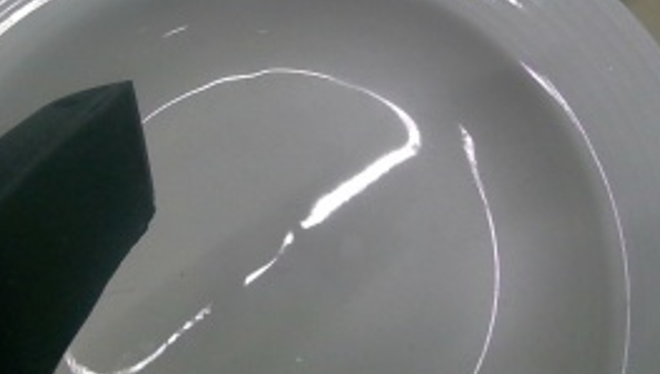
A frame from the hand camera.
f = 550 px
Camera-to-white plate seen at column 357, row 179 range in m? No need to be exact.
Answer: 0.15
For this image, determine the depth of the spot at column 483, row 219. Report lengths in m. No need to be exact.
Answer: 0.14
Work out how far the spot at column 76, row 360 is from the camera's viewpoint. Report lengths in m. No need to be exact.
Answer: 0.14
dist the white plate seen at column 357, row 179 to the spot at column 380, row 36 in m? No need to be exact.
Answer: 0.04
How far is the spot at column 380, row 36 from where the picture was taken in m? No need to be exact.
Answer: 0.15
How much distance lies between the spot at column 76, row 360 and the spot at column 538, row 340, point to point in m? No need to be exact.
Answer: 0.11
